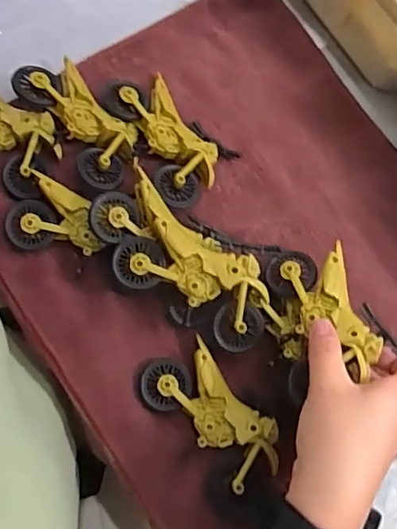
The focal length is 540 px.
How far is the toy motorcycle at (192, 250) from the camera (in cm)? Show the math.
Opposite edges: (114, 208), (261, 331)
Actual size ≈ 13.8 cm
Apparent size = sqrt((261 - 114)^2 + (331 - 208)^2) = 192 px
Depth = focal length * actual size / apparent size = 540 * 13.8 / 192 = 38.8 cm
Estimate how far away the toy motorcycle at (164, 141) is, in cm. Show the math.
Opposite edges: (111, 84), (211, 186)
Actual size ≈ 11.5 cm
Apparent size = sqrt((211 - 111)^2 + (186 - 84)^2) = 143 px
Depth = focal length * actual size / apparent size = 540 * 11.5 / 143 = 43.4 cm
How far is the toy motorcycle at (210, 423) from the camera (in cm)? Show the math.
Opposite edges: (170, 359), (274, 476)
Actual size ≈ 11.0 cm
Apparent size = sqrt((274 - 170)^2 + (476 - 359)^2) = 157 px
Depth = focal length * actual size / apparent size = 540 * 11.0 / 157 = 37.8 cm
